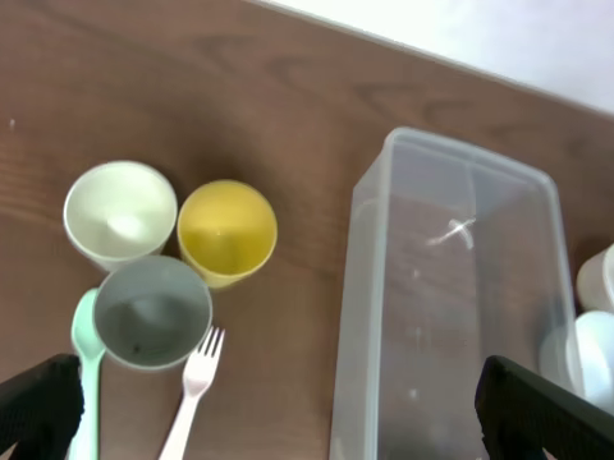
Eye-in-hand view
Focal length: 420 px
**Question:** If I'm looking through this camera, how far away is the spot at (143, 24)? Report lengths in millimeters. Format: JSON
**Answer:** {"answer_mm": 453}

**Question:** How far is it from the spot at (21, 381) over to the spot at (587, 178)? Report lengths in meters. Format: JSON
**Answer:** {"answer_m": 0.703}

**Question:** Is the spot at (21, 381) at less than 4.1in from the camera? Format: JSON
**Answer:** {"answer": true}

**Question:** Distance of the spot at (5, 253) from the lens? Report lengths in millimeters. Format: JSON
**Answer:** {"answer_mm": 323}

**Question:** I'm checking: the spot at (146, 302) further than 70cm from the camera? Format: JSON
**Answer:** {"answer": false}

